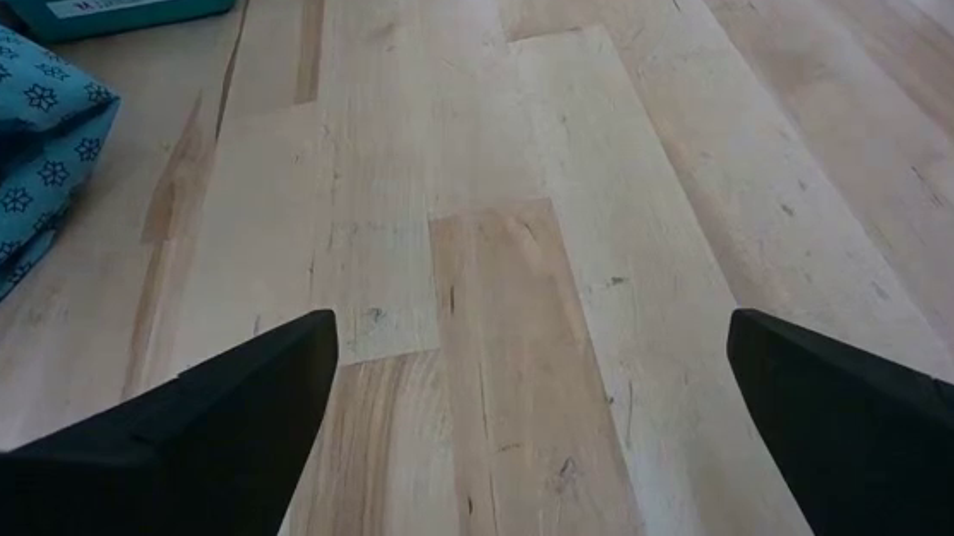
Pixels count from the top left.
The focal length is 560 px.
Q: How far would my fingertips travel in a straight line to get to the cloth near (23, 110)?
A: 0.199 m
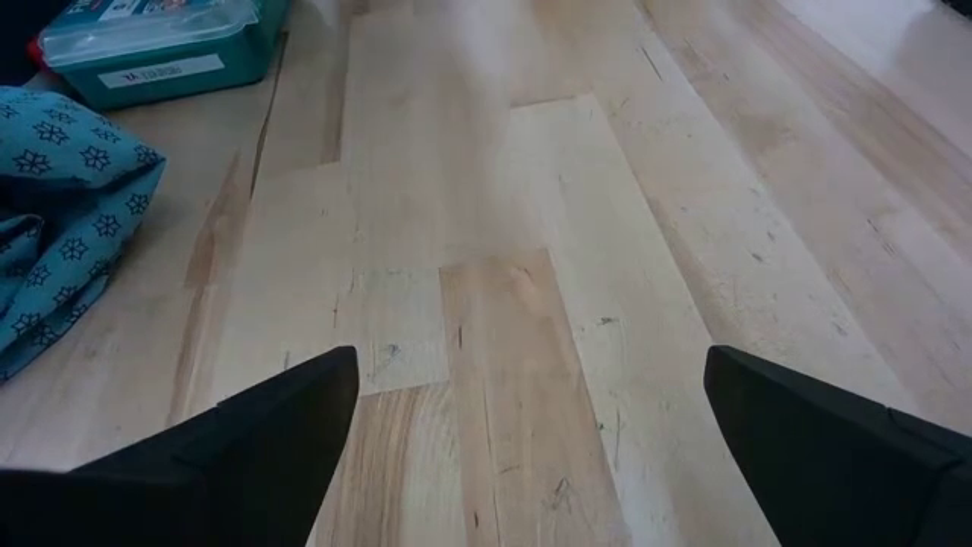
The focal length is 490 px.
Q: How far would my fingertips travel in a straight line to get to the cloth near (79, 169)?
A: 0.199 m
